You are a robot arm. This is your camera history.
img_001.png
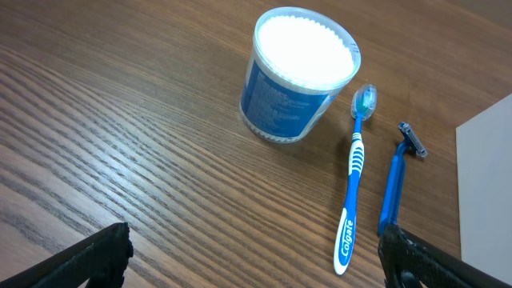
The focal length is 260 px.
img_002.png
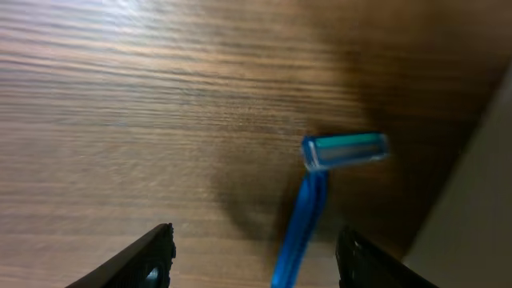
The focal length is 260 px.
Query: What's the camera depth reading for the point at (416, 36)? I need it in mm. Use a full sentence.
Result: The estimated depth of the point at (416, 36) from the camera is 98 millimetres.
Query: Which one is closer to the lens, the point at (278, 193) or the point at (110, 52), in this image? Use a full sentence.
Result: Weighing the point at (278, 193) against the point at (110, 52) for camera distance, the nearer is the point at (110, 52).
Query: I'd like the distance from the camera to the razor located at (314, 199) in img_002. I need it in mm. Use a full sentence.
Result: The distance between the lens and the razor located at (314, 199) in img_002 is 127 millimetres.
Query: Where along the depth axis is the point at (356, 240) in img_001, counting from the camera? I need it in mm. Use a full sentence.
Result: The camera is separated from the point at (356, 240) in img_001 by 207 millimetres.
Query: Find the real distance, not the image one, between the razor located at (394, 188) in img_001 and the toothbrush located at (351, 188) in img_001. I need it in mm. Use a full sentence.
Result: Measured point to point, the razor located at (394, 188) in img_001 and the toothbrush located at (351, 188) in img_001 are 45 millimetres apart.
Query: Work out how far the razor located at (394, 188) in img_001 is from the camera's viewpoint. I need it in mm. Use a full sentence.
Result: The distance between the lens and the razor located at (394, 188) in img_001 is 234 millimetres.
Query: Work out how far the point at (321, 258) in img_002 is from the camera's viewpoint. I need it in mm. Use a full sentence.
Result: The depth of the point at (321, 258) in img_002 is 153 millimetres.
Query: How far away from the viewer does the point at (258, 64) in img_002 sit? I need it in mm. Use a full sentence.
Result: The point at (258, 64) in img_002 appears at a camera distance of 102 millimetres.
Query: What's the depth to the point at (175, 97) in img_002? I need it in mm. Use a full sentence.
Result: The point at (175, 97) in img_002 lies at roughly 107 millimetres from the camera.
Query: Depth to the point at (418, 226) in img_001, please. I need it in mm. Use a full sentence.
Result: The point at (418, 226) in img_001 sits 225 millimetres from the camera.
